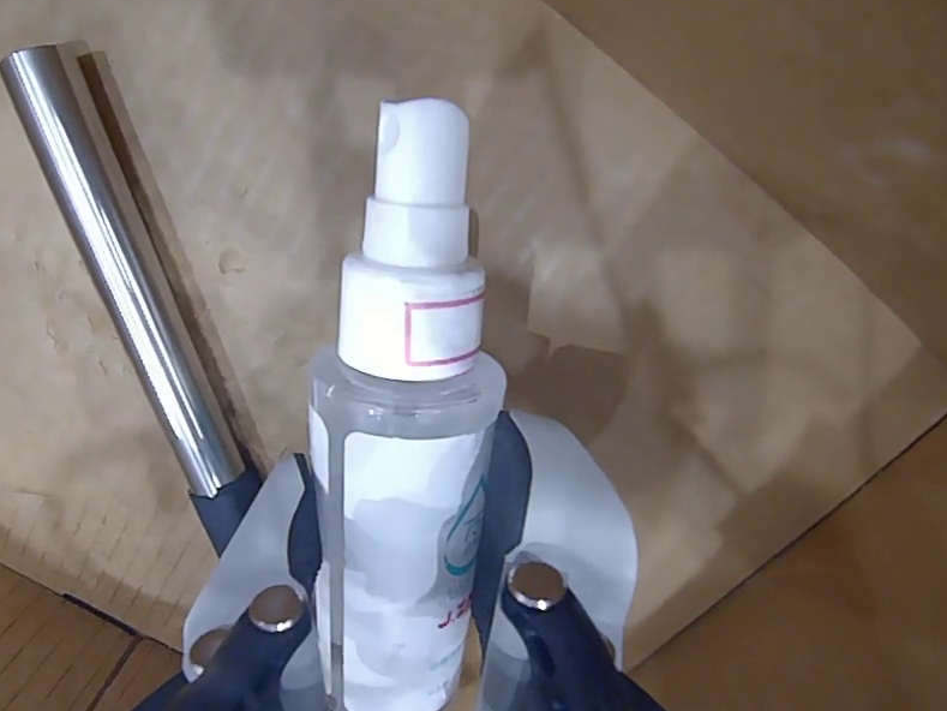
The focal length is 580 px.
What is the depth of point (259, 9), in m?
0.114
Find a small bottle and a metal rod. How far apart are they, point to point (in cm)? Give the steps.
Small bottle: pixel (406, 405), depth ≈ 9.7 cm
Metal rod: pixel (42, 78), depth ≈ 11.3 cm
Difference in the image plane ≈ 10.3 cm
Depth difference = 11.3 - 9.7 = 1.6 cm
Straight-line distance = √(difference in the image plane² + depth difference²) = √(10.3² + 1.6²) = 10.4 cm
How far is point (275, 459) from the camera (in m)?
0.168
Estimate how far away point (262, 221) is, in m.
0.135
